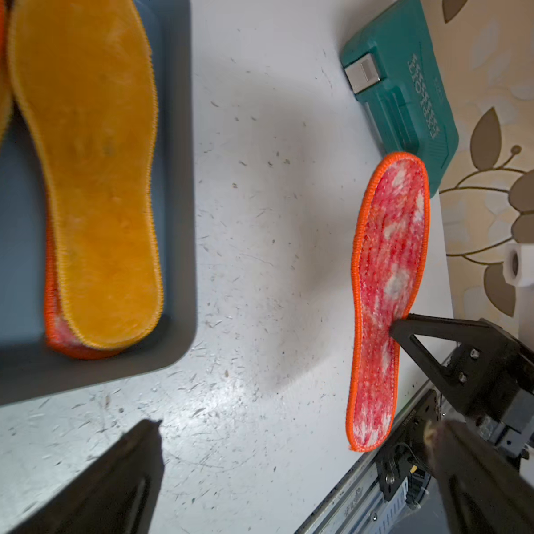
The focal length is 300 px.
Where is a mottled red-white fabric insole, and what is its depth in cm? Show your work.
Position in the image: (392, 232)
Opposite edges: (362, 451), (403, 153)
Size in pixels = sqrt((403 - 362)**2 + (451 - 153)**2) = 301 px
Real size ~ 24.7 cm
Depth = focal length * real size / size in pixels = 300 * 24.7 / 301 = 24.6 cm
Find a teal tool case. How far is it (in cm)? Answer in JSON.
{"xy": [389, 62], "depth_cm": 39.1}
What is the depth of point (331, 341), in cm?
37.4
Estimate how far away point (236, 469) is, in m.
0.279
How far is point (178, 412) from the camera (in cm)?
24.5
